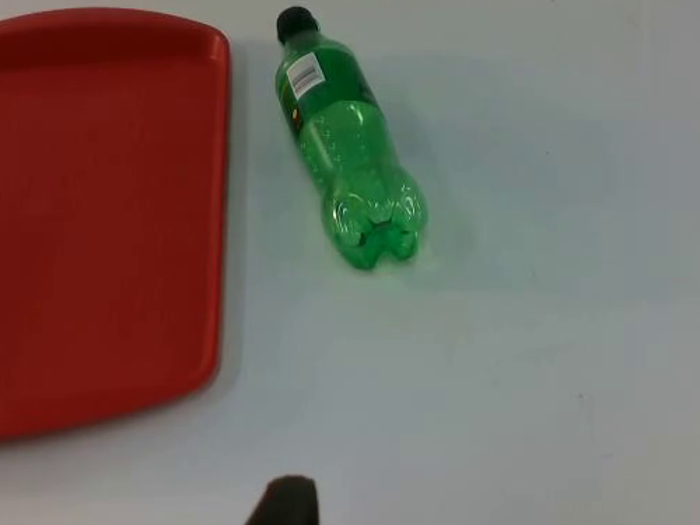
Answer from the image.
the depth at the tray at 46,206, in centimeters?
57.3 cm
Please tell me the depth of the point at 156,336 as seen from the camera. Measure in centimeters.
49.2 cm
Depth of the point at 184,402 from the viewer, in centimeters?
46.1 cm
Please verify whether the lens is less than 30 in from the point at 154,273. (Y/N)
Y
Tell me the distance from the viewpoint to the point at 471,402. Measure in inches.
17.7 in
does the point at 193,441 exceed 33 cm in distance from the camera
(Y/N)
Y
